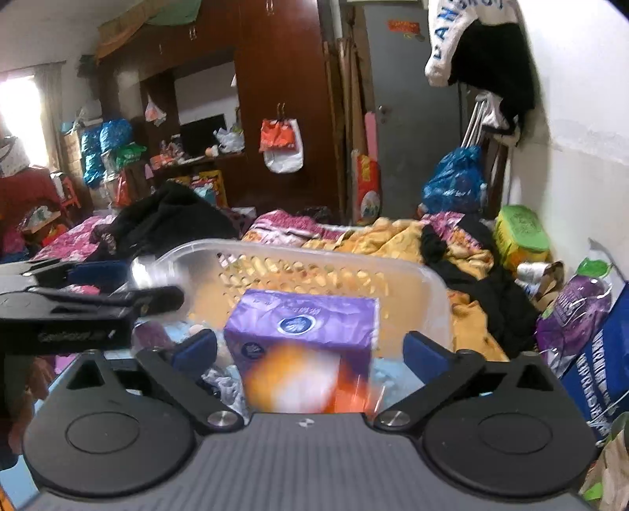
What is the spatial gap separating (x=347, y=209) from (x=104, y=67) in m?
3.31

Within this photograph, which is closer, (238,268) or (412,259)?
(238,268)

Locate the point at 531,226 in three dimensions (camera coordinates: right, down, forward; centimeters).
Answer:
(82.2, -14.0, 86.1)

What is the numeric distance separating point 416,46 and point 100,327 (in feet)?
8.91

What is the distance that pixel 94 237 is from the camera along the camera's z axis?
4.554 feet

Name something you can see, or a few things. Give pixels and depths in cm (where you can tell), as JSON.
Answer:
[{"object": "basket", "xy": [393, 267], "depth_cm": 26.0}, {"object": "orange bottle", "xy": [307, 379]}, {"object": "purple tissue pack", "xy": [303, 322], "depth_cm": 22.5}]

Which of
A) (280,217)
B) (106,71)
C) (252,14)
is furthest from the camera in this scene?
(106,71)

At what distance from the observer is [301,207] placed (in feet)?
8.20

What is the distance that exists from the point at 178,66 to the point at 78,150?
1487mm

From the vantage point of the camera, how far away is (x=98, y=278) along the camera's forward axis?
0.647 feet

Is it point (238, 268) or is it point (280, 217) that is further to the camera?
point (280, 217)

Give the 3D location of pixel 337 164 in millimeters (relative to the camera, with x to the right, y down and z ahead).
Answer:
(210, -799, 2259)

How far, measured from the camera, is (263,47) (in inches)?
74.27

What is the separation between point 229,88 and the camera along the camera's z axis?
8.405 feet

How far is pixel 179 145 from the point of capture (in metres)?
2.73

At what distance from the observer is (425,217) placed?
1.21m

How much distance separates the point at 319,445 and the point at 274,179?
2531mm

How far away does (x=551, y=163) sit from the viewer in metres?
0.75
